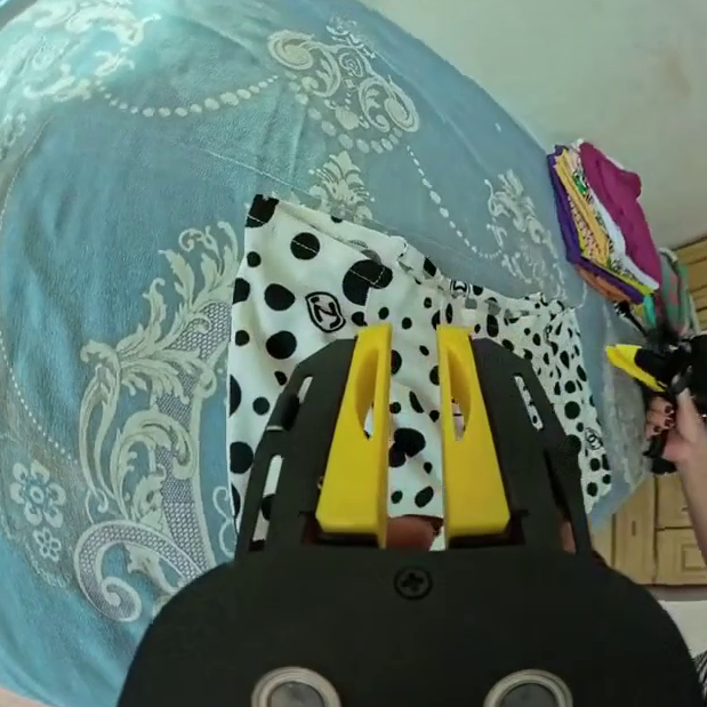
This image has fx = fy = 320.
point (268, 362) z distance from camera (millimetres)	212
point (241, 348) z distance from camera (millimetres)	205
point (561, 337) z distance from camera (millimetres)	439
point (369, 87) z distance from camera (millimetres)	371
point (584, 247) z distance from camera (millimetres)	593
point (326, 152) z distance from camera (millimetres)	308
